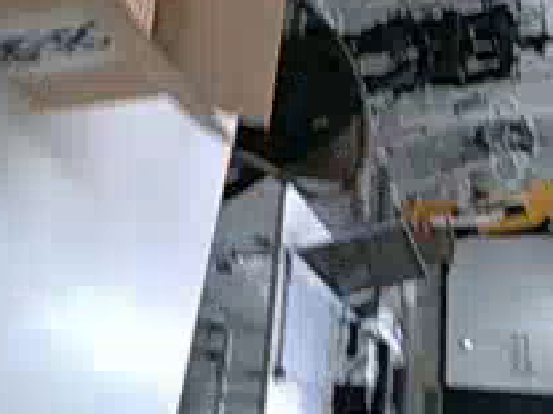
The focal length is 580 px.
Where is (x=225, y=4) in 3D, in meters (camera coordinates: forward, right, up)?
(0.409, -0.036, 0.143)

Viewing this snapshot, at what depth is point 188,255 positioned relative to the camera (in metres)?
0.590

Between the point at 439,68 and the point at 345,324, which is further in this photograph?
the point at 439,68

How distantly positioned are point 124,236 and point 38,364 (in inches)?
5.31

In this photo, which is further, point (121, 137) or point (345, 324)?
point (345, 324)

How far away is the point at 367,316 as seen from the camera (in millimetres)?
1490

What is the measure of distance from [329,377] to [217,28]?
3.694 ft

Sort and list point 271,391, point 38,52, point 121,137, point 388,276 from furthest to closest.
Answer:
point 388,276
point 271,391
point 121,137
point 38,52

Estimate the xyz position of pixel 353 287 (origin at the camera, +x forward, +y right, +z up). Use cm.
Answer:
(140.6, 18.3, -19.3)

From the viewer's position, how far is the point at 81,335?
1.413 ft

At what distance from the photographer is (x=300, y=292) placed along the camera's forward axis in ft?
3.998

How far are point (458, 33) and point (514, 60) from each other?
35.8cm

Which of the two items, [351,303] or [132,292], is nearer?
[132,292]

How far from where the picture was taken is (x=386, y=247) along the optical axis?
3.978 feet

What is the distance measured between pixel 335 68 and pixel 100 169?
1.147m

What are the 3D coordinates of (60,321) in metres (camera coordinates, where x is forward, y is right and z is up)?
(0.408, -0.157, -0.083)

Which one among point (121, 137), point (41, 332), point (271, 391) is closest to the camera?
point (41, 332)

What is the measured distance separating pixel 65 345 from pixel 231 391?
218.7cm

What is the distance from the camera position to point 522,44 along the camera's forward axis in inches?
118.60

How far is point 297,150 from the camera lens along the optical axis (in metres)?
1.518

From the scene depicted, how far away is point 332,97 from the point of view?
1.459 m

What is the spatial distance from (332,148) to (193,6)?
1198mm

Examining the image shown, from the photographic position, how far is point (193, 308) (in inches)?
23.38
